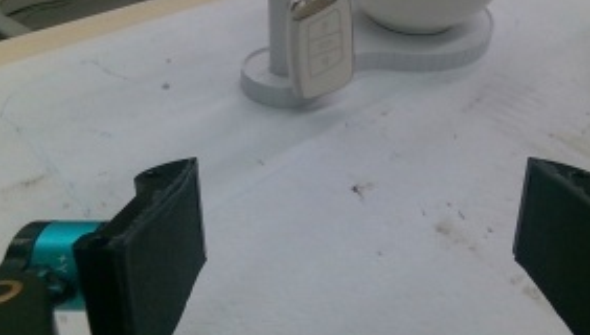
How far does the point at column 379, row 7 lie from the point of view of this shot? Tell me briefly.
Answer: Depth: 340 millimetres.
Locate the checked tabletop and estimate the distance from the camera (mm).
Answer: I can't tell, because I don't see any checked tabletop.
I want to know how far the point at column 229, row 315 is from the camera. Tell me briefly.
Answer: It's 198 millimetres away.
